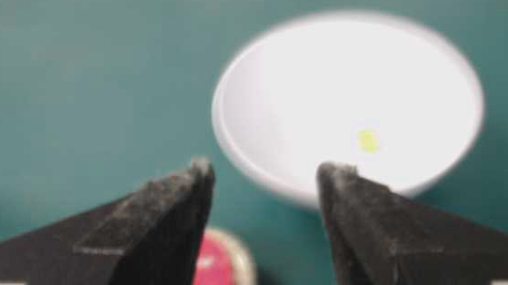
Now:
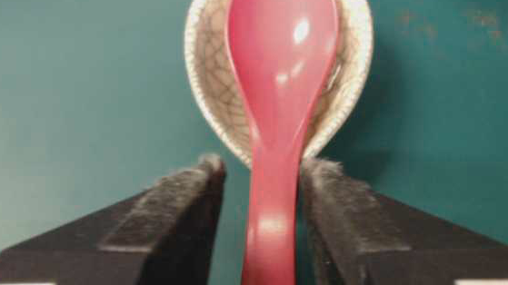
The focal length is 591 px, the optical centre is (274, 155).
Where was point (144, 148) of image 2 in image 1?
out of view
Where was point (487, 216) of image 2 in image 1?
out of view
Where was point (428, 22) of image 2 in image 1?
[305, 269]
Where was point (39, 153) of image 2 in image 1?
out of view
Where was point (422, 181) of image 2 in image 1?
out of view
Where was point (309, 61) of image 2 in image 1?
out of view
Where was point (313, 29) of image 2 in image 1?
out of view
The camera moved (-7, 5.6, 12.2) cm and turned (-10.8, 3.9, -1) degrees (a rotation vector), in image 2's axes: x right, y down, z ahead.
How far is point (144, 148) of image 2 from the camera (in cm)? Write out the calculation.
In image 1: out of view, so can't triangulate
Depth by eye ≈ 21.3 cm
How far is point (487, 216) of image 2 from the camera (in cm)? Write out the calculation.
In image 1: out of view, so can't triangulate
Depth by eye ≈ 19.7 cm
